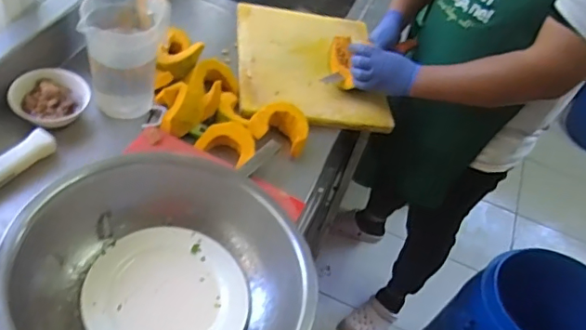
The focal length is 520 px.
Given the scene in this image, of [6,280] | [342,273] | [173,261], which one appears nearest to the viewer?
[6,280]

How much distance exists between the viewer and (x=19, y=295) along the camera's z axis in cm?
67.0

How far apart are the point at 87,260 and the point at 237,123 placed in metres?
0.41

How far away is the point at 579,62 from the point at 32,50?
39.97 inches

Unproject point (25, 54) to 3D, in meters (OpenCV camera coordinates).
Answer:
(-0.500, -0.204, 0.965)

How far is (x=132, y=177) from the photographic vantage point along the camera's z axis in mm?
818

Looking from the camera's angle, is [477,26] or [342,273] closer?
[477,26]

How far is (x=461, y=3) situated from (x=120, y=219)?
32.60 inches

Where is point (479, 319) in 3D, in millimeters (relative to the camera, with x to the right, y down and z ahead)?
(452, 380, 1288)

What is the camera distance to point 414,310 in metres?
1.82

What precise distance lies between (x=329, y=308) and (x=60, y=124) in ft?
3.74

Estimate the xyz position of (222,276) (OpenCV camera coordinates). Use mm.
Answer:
(-115, 179, 819)

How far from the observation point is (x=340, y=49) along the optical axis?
1.19 meters

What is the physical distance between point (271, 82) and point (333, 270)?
3.392 ft

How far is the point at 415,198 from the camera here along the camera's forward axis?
56.41 inches

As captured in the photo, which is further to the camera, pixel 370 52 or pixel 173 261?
pixel 370 52

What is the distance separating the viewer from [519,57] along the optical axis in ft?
3.53

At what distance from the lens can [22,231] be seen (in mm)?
672

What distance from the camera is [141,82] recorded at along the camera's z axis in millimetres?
1023

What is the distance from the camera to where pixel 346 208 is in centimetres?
201.1

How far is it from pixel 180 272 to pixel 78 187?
8.04 inches

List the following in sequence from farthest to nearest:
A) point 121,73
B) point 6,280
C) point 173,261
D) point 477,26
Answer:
point 477,26
point 121,73
point 173,261
point 6,280

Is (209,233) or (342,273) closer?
(209,233)
